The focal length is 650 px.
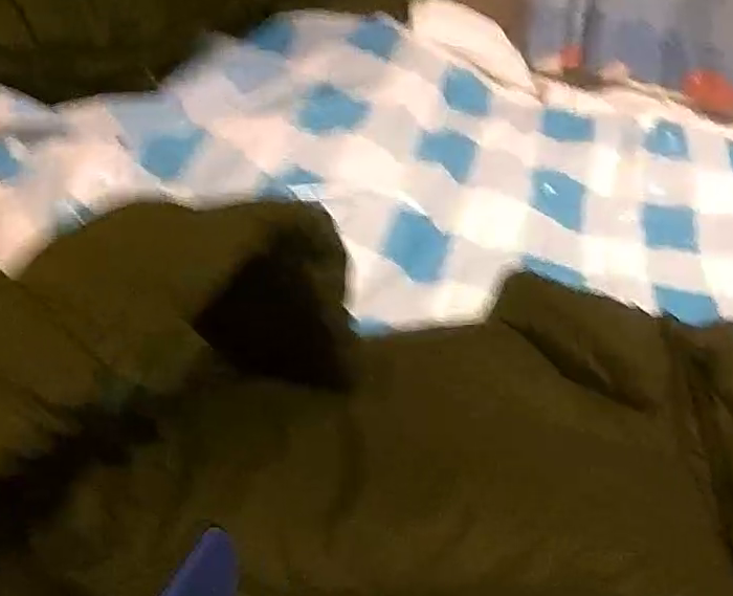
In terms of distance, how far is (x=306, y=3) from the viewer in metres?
0.601

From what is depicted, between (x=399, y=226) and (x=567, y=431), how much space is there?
222 millimetres

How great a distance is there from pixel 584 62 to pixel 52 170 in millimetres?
688

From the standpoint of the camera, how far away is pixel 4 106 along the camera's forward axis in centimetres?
44.1

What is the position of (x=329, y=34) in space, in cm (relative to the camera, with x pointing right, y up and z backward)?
(-4.2, 24.4, -56.7)

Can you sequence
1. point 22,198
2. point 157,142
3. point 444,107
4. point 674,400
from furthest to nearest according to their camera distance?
point 444,107 → point 157,142 → point 22,198 → point 674,400

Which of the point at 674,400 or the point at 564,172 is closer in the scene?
the point at 674,400

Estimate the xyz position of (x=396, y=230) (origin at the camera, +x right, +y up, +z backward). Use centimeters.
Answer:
(2.0, 4.7, -45.6)

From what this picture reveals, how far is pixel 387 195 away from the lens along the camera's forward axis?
0.475 metres

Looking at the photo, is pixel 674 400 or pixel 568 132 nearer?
pixel 674 400

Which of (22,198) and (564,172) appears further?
(564,172)

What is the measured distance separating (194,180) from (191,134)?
53 mm

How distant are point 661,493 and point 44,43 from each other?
0.567 meters

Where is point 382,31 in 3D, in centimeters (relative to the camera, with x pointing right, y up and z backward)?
(0.7, 25.8, -59.2)

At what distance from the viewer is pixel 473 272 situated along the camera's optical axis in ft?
1.473

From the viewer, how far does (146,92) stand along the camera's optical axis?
1.739ft

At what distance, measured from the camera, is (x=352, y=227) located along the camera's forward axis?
44.3cm

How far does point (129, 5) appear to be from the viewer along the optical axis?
1.750ft

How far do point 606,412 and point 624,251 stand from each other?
0.243 metres

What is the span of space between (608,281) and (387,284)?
176mm

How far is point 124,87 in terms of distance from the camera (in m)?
0.543

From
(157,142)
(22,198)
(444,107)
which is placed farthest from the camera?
(444,107)

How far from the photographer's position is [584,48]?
798mm
